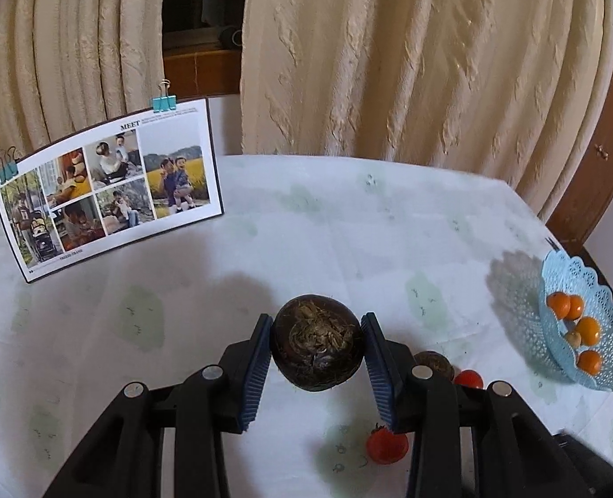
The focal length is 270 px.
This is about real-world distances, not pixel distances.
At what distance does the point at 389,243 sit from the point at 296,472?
27.0 centimetres

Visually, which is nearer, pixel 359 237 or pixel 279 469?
pixel 279 469

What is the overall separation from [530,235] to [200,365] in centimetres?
56.0

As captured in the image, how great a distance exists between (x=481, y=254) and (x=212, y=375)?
38.2 centimetres

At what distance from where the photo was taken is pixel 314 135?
1.977 ft

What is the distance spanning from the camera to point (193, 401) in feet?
0.202

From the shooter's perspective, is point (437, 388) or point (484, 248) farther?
point (484, 248)

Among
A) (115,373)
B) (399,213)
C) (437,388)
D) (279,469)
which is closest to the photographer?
(437,388)

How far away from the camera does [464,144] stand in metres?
0.754

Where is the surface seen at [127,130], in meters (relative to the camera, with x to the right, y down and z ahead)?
(-0.200, -0.131, 0.235)

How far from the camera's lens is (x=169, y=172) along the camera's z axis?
0.927 feet

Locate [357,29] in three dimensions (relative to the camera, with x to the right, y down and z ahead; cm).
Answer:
(9.2, -41.9, 39.3)

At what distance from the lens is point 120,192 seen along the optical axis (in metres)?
0.260

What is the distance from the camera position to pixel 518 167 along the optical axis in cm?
71.0

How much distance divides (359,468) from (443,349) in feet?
0.459

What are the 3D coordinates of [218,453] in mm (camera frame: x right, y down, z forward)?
(-21, 46, 47)

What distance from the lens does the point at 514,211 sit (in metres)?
0.438

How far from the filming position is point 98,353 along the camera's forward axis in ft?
0.624

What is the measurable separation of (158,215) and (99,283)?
0.110 m

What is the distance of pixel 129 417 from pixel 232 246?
260mm

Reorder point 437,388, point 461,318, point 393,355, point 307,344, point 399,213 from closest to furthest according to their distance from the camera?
point 437,388 < point 393,355 < point 307,344 < point 461,318 < point 399,213

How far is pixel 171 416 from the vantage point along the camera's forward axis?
61 millimetres

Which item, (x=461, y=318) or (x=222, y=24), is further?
(x=222, y=24)
